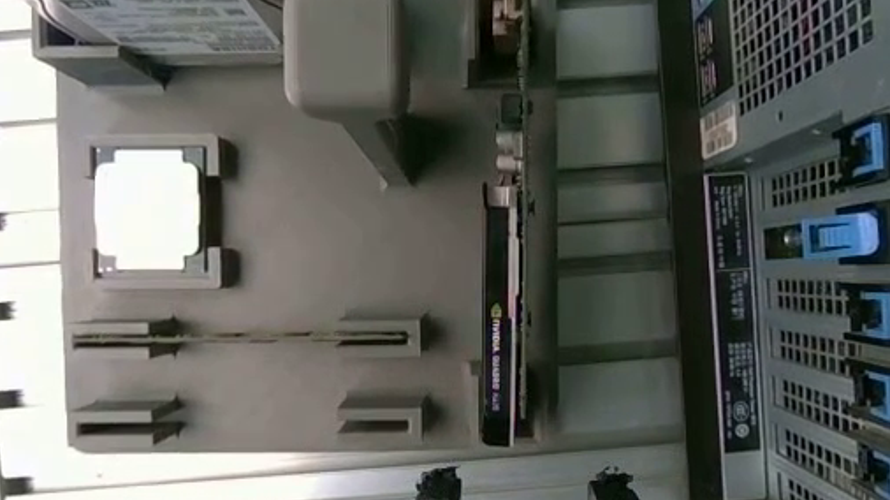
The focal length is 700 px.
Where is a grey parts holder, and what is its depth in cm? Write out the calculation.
Pixel: (342, 252)
Endpoints: (281, 70), (286, 449)
Apparent size = √((286 - 281)² + (449 - 70)²) = 379 px
Physical size ≈ 16.6 cm
Distance = focal length · physical size / apparent size = 700 · 16.6 / 379 = 30.7 cm
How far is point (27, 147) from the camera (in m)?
0.307
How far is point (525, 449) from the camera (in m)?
0.316
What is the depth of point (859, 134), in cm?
17.1
